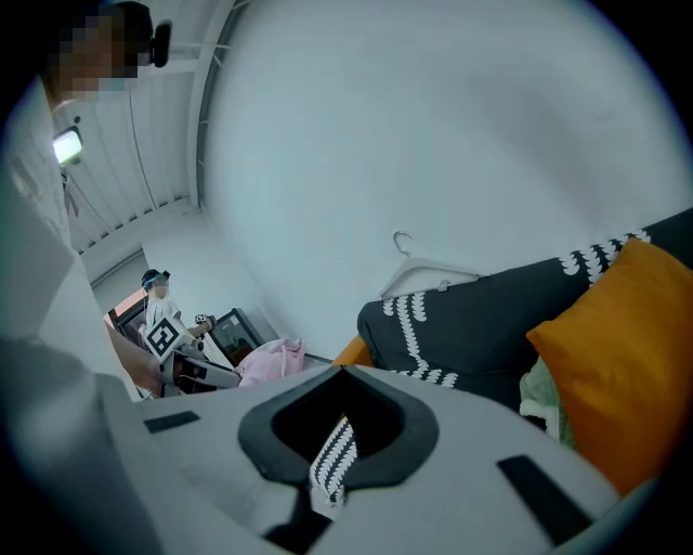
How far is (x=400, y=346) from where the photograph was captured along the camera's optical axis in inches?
22.19

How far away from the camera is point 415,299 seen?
1.616 feet

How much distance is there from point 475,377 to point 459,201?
1.581 feet

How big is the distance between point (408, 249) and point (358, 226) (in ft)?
0.618

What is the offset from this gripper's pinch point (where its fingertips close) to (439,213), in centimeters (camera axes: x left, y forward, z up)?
(-24.2, 26.9, 22.6)

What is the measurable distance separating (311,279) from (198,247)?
5.970 feet

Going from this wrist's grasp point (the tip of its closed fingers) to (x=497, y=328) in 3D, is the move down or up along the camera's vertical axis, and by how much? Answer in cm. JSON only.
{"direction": "down", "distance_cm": 7.1}

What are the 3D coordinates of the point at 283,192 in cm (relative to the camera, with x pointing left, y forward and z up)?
(30.9, 70.1, 41.8)

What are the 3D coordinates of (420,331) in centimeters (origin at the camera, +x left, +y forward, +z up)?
(-23.6, 49.6, -16.6)

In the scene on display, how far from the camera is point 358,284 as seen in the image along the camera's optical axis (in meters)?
0.662

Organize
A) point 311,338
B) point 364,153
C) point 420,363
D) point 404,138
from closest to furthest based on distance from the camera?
1. point 404,138
2. point 364,153
3. point 420,363
4. point 311,338

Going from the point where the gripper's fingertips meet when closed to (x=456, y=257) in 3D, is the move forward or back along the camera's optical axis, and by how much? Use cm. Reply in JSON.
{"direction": "forward", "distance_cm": 28.9}

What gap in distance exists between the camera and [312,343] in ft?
3.909

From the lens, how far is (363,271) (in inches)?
24.40

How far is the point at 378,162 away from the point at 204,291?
2.158 meters

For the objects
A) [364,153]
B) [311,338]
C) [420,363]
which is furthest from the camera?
[311,338]

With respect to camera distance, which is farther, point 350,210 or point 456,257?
point 350,210

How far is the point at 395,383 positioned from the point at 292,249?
33.63 inches

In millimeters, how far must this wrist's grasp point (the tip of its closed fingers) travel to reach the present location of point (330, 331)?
883

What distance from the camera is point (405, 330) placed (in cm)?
53.7

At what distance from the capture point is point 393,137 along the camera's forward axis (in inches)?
13.55

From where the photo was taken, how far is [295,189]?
64.7 cm

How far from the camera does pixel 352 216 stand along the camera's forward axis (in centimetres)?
54.9

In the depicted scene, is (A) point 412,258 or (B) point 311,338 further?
(B) point 311,338

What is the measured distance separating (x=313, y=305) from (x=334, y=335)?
219 mm

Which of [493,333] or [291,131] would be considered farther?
[291,131]

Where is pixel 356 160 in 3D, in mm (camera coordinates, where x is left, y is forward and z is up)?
(-27, 442, 367)
